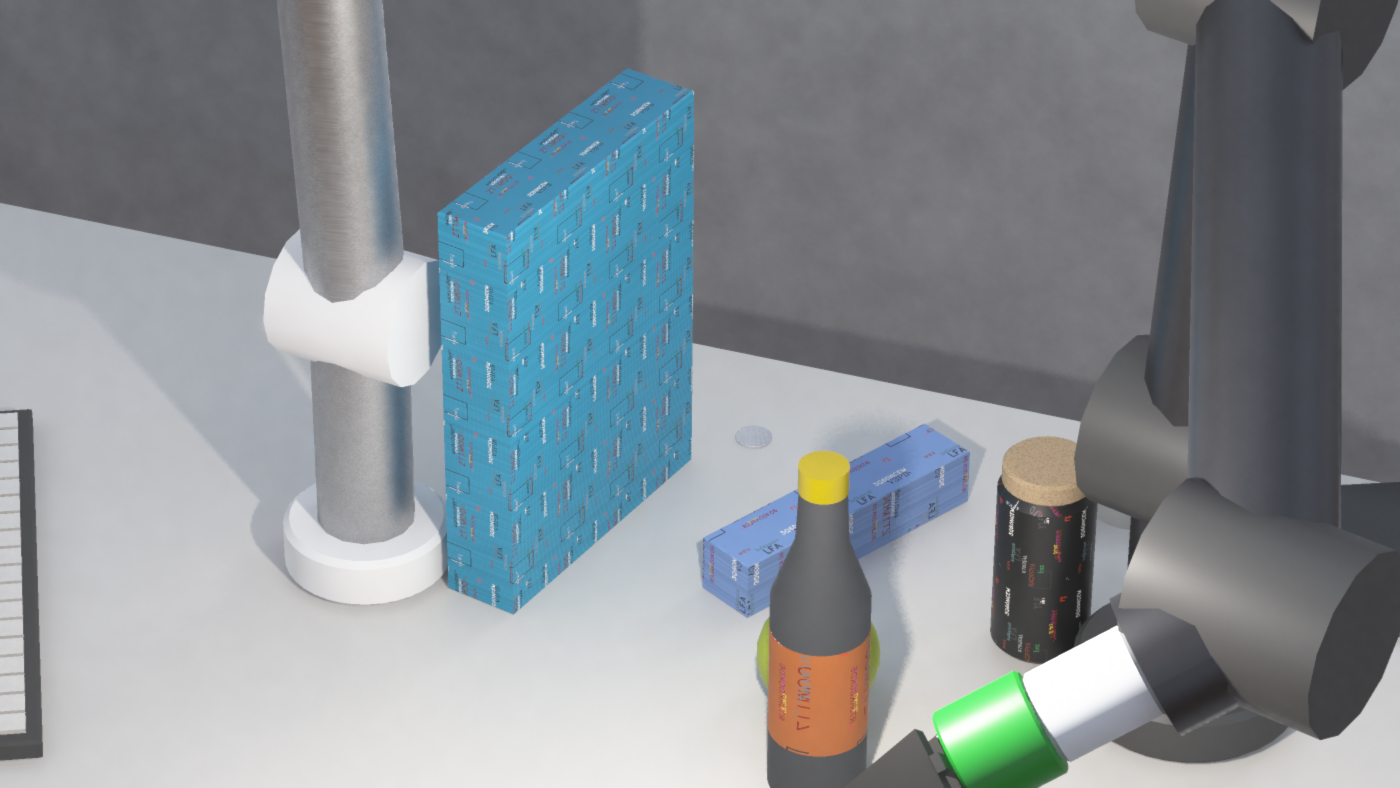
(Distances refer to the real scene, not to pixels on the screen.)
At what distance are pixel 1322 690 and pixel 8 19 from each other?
5.350 feet

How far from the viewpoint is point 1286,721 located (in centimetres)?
260.5

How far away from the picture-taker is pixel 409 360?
3055 mm

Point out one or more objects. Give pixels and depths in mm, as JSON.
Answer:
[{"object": "coin", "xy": [753, 437], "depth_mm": 3292}]

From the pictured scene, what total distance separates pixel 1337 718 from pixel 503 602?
69.2 cm

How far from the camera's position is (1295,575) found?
8.457 feet

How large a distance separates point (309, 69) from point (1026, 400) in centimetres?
98.0

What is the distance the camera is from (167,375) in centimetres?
335.2

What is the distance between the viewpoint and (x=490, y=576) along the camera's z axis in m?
3.127

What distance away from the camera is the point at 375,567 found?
3.121 metres

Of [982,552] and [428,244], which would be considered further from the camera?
[428,244]

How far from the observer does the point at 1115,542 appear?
3.201 m

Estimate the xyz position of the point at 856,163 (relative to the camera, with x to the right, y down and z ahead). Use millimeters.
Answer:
(116, -172, 3692)

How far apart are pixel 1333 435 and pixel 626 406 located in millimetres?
645

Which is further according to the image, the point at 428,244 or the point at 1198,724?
the point at 428,244

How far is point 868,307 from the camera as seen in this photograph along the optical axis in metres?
3.760

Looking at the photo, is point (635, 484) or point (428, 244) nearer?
point (635, 484)

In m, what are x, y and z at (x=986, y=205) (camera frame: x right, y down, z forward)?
(0.212, -0.140, 3.673)
